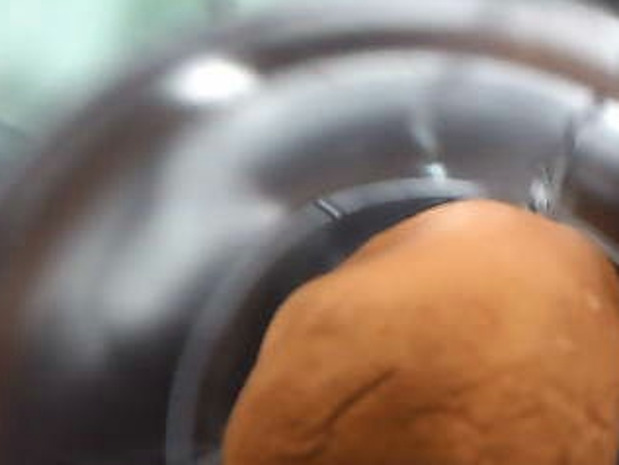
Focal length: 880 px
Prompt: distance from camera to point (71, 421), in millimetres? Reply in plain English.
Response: From the lens, point (71, 421) is about 169 mm away.

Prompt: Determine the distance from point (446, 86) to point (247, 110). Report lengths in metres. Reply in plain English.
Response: Between point (446, 86) and point (247, 110), the distance is 0.035 m.

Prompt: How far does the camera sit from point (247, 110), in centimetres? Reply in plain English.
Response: Point (247, 110) has a depth from the camera of 15.7 cm.

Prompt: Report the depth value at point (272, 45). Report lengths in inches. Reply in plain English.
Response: The distance from the camera to point (272, 45) is 6.0 in.

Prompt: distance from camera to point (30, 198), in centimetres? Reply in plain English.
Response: Looking through the camera, point (30, 198) is about 15.4 cm away.

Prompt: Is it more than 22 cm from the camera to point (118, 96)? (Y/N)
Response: N

